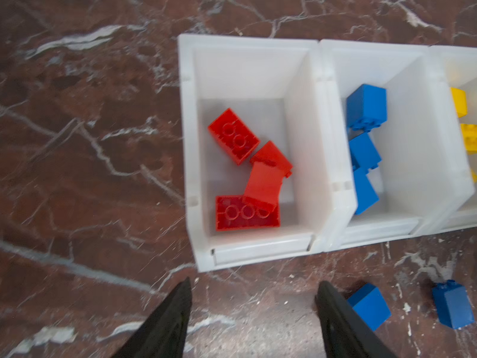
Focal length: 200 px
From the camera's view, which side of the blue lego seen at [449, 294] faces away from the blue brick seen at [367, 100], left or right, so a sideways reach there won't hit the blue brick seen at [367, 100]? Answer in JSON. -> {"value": "right"}
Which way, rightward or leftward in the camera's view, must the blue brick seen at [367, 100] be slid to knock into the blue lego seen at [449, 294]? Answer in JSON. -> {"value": "rightward"}
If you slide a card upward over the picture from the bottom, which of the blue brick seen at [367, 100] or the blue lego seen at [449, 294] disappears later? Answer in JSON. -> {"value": "the blue brick"}
